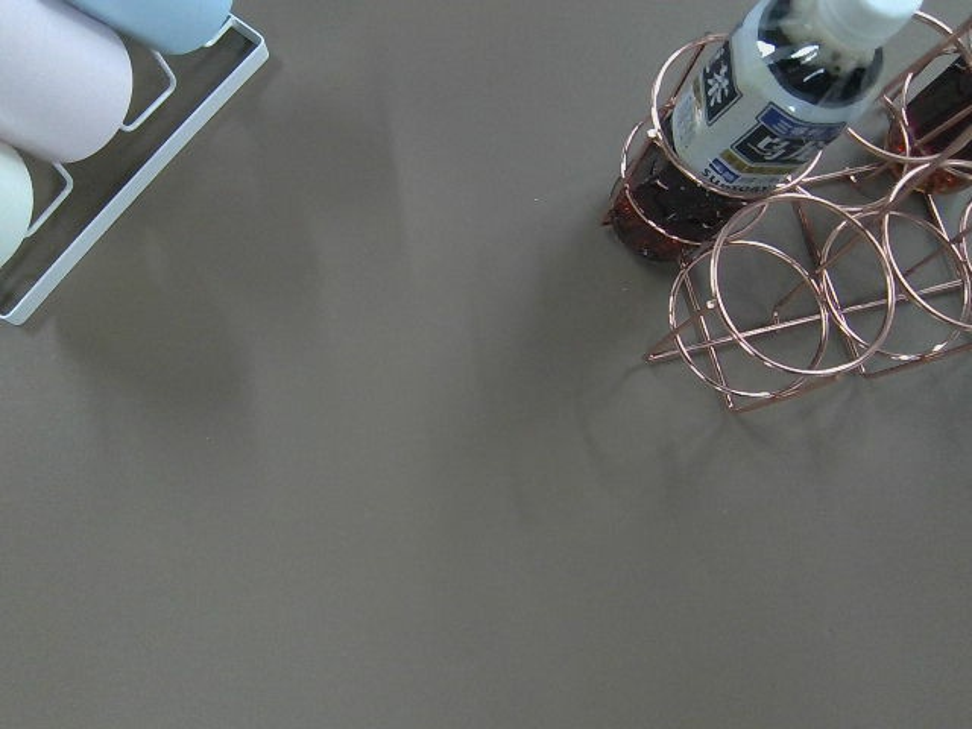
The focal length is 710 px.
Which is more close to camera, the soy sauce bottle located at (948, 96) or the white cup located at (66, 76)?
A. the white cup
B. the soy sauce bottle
A
